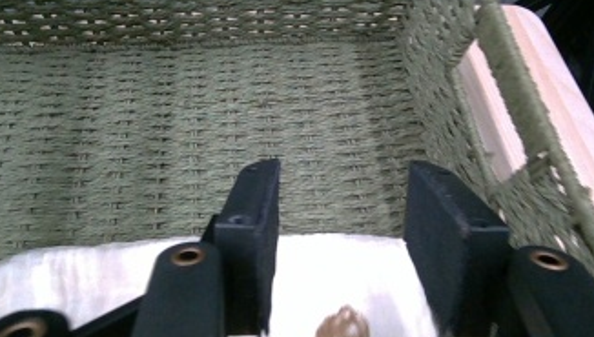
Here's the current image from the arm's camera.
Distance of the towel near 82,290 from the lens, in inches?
7.8 in
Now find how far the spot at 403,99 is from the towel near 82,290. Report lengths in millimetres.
247 mm
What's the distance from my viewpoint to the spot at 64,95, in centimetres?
28.3 cm
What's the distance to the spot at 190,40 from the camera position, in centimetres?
31.0 cm
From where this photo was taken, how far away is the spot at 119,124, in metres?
0.277 m
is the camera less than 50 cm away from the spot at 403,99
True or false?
true
